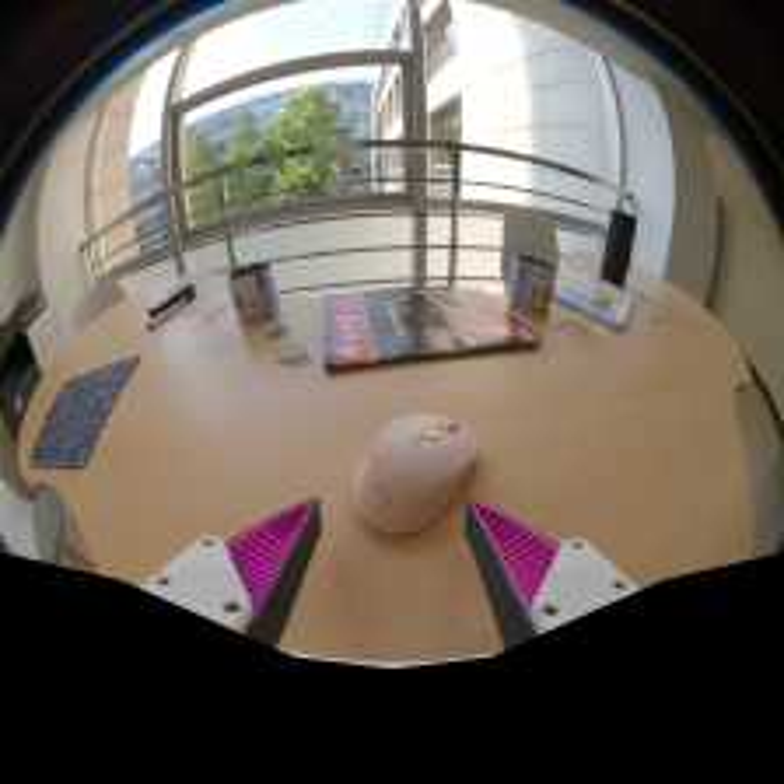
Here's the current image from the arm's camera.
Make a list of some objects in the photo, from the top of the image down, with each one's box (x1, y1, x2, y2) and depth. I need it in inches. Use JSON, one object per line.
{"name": "white chair", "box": [500, 206, 560, 287], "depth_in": 47.9}
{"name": "magazine", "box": [553, 262, 637, 329], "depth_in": 20.1}
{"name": "printed cup", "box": [228, 262, 280, 322], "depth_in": 15.7}
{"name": "magazine", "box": [326, 287, 539, 368], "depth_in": 16.2}
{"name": "beige computer mouse", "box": [354, 413, 480, 532], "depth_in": 8.0}

